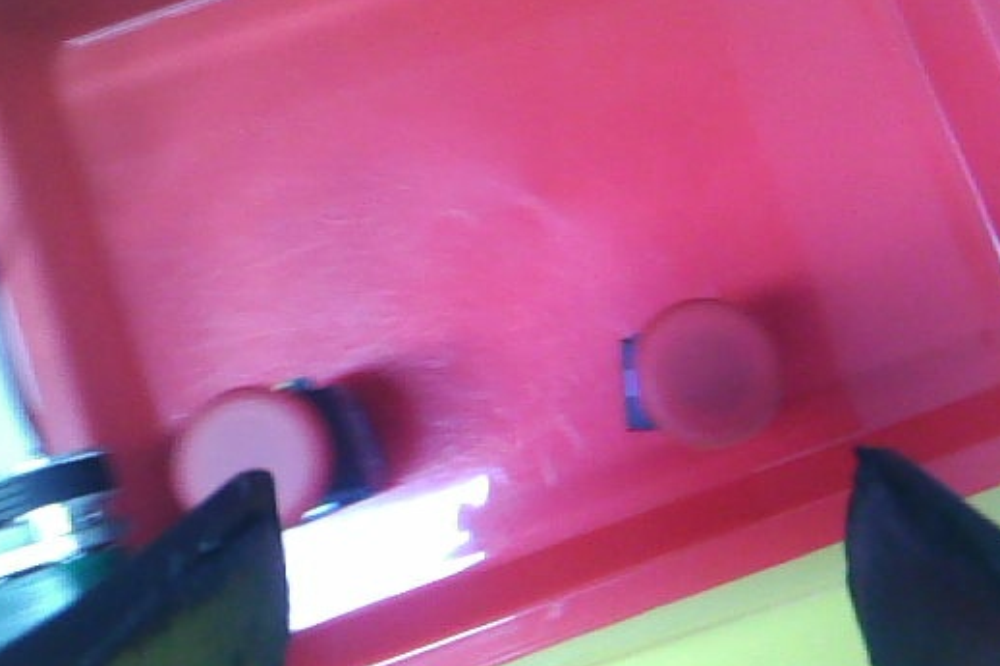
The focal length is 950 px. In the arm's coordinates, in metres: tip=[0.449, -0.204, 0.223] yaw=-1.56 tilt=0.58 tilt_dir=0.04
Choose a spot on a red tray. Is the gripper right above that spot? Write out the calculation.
Red tray: at (402, 128)
Where the gripper would land: (590, 506)
Error right in the picture ~ -0.063 m
Error up in the picture ~ 0.129 m
Picture right, in the arm's axes = (cos(yaw), sin(yaw)) = (cos(-1.56), sin(-1.56)) = (0.011, -1.000)
Picture up, in the arm's axes = (-sin(yaw), cos(yaw)) = (1.000, 0.011)
Move = error right * picture right + error up * picture up = -0.063 * (0.011, -1.000) + 0.129 * (1.000, 0.011) = (0.128, 0.064) m
New position = tip + move = (0.449, -0.204) + (0.128, 0.064) = (0.577, -0.140) m
Length of the move = sqrt(0.128**2 + 0.064**2) = 0.143 m
Lined up (within 0.02 m)? 0.143 >= 0.02, so no
